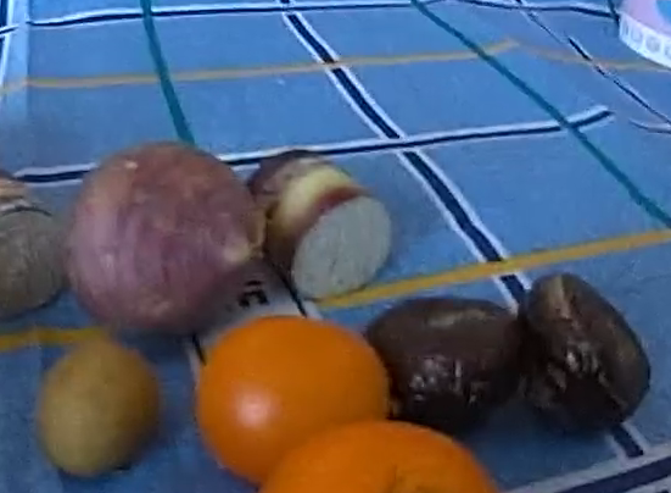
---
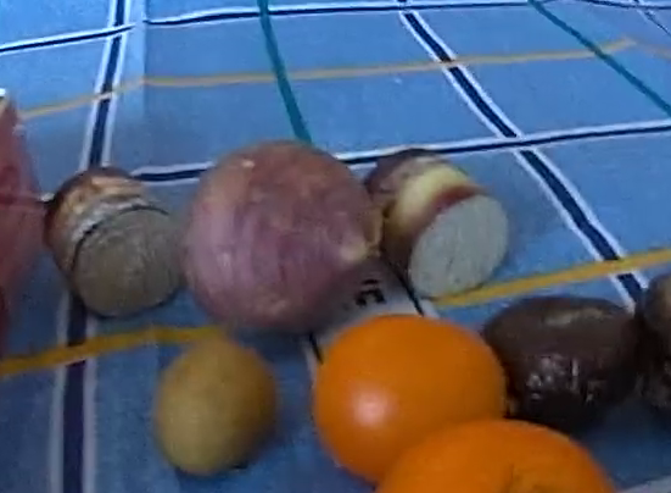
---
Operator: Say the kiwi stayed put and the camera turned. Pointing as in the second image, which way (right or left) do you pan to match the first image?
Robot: right
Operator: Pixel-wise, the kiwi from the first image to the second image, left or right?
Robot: right
